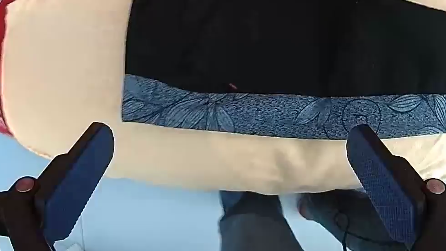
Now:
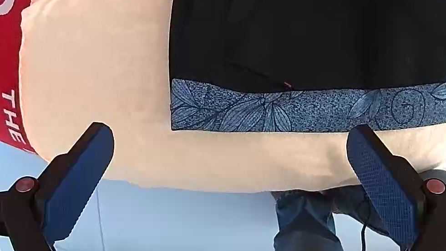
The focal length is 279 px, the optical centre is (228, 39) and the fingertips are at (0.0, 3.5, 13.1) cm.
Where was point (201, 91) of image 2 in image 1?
[149, 86]
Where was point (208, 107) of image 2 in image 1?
[155, 102]
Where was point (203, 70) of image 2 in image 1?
[157, 69]
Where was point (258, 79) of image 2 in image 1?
[212, 82]
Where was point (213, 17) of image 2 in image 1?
[168, 18]
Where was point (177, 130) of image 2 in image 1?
[127, 121]
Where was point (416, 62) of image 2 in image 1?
[381, 71]
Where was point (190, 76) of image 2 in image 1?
[142, 73]
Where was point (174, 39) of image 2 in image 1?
[131, 37]
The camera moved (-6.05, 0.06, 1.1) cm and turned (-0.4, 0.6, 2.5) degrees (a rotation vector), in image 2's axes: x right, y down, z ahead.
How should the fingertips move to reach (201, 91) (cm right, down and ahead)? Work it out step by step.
Same point in image 1: (149, 86)
Lens distortion: small
Without the rotation = (149, 86) rotated by (0.4, -0.6, -2.5) degrees = (148, 88)
Disparity in x = 148 − 201 = -53 px
Pixels from centre = 148 − 228 = -80 px
Depth = (focal length × move right − pixels from centre × move ahead) ÷ disparity = (279 × (-6.05) − (-80) × 1.1) ÷ (-53) = (-1687.95 − (-88)) ÷ (-53) = -1599.95 ÷ (-53) = 30.2 cm
Right of the camera = (x − centre x) × depth ÷ focal length = (201 − 228) × 30.2 ÷ 279 = -2.9 cm
Down from the camera = (y − centre y) × depth ÷ focal length = (91 − 39) × 30.2 ÷ 279 = 5.6 cm
From the fingertips = (right, down, depth) − fingertips = (-2.9, 5.6, 30.2) − (0.0, 3.5, 13.1) = (-2.9, 2.1, 17.1) cm
Between the fingers? no
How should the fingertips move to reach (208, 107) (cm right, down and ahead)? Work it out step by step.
Same point in image 1: (155, 102)
Lens distortion: small
Without the rotation = (155, 102) rotated by (0.4, -0.6, -2.5) degrees = (155, 103)
Disparity in x = 155 − 208 = -53 px
Pixels from centre = 155 − 228 = -73 px
Depth = (focal length × move right − pixels from centre × move ahead) ÷ disparity = (279 × (-6.05) − (-73) × 1.1) ÷ (-53) = (-1687.95 − (-80.3)) ÷ (-53) = -1607.65 ÷ (-53) = 30.3 cm
Right of the camera = (x − centre x) × depth ÷ focal length = (208 − 228) × 30.3 ÷ 279 = -2.2 cm
Down from the camera = (y − centre y) × depth ÷ focal length = (107 − 39) × 30.3 ÷ 279 = 7.4 cm
From the fingertips = (right, down, depth) − fingertips = (-2.2, 7.4, 30.3) − (0.0, 3.5, 13.1) = (-2.2, 3.9, 17.2) cm
Between the fingers? no
